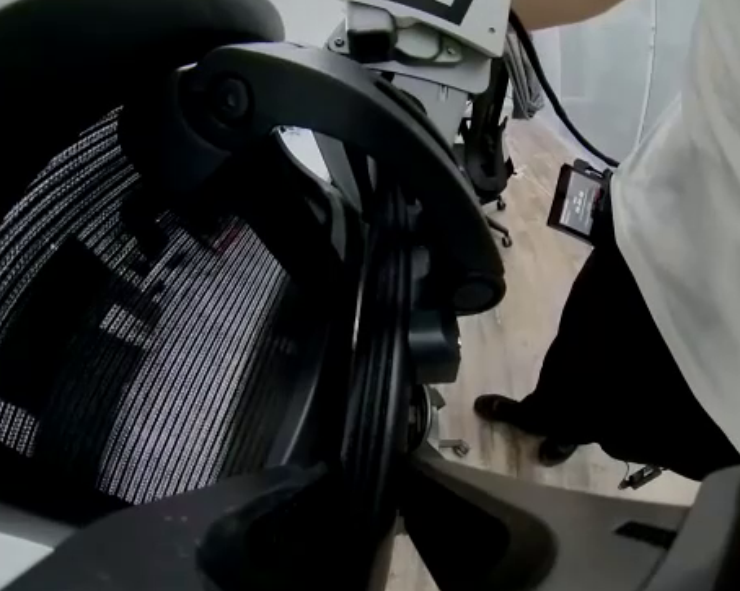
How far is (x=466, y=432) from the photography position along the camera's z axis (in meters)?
0.97

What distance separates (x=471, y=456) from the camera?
2.959 feet

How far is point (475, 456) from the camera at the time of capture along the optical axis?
89.8 cm

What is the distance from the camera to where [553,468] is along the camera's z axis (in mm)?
742

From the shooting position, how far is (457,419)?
102.6cm

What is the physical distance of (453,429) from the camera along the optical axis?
1004 mm

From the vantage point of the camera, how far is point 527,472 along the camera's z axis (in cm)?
77.4
